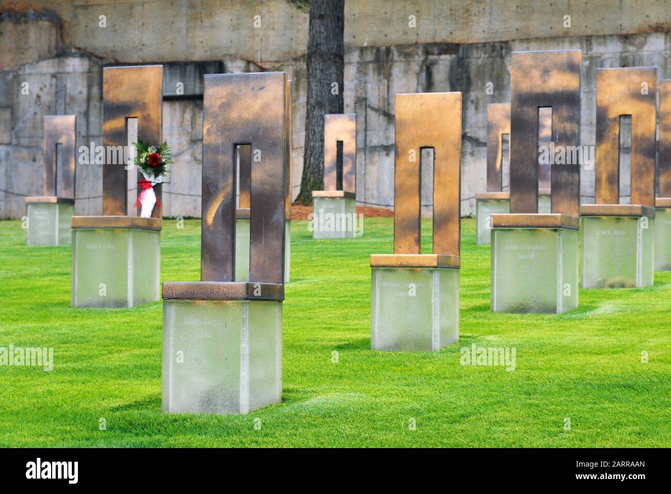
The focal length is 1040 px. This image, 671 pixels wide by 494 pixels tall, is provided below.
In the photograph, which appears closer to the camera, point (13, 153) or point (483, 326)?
point (483, 326)

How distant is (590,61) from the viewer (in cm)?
2889

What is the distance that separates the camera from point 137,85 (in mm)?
13680

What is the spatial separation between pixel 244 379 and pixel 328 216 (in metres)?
15.8

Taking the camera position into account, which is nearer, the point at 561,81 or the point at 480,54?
the point at 561,81

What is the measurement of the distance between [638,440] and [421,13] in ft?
83.1

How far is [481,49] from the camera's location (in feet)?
97.6

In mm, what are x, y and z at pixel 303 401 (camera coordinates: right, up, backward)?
(-234, -1139, -7637)

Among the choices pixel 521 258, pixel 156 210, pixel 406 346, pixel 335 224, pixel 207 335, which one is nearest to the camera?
pixel 207 335

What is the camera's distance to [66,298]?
14156mm

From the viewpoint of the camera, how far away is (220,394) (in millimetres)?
7207

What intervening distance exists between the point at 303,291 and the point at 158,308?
2144 millimetres

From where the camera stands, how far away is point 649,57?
2842cm

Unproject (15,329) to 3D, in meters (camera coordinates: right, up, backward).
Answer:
(-3.49, -0.90, -11.32)

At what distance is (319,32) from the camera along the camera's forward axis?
26.3 meters

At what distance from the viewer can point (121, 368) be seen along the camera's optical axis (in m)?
9.15

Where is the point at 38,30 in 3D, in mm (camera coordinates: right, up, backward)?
(-9348, 6834, -32719)

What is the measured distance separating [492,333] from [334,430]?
4.22 m

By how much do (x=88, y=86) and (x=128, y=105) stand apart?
1918 cm

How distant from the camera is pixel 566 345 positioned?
977cm

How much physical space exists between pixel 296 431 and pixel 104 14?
92.1 ft

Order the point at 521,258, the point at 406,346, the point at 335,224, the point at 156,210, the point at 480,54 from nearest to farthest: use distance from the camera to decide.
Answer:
the point at 406,346
the point at 521,258
the point at 156,210
the point at 335,224
the point at 480,54

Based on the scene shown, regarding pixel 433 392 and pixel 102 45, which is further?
pixel 102 45
